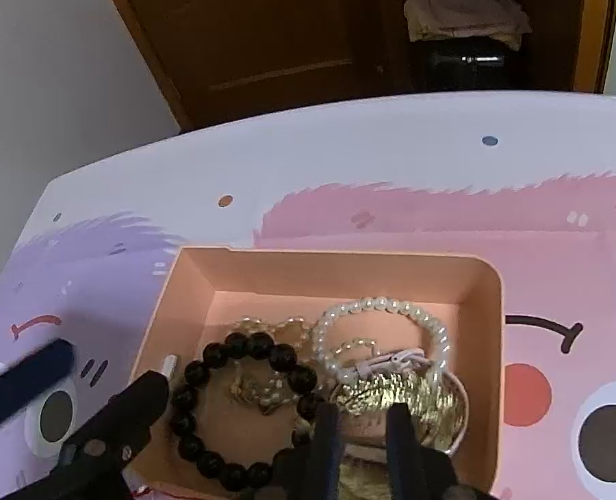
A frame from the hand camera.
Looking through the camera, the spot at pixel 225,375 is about 23 centimetres away.
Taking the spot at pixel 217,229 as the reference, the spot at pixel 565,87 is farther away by 37 centimetres.
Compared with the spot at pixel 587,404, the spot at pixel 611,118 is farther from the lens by 12 centimetres.
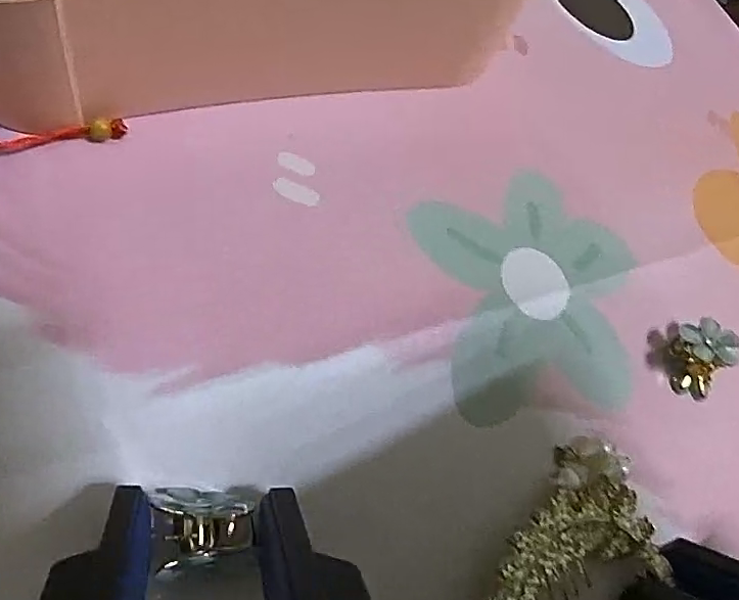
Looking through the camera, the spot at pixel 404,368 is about 15 centimetres away.
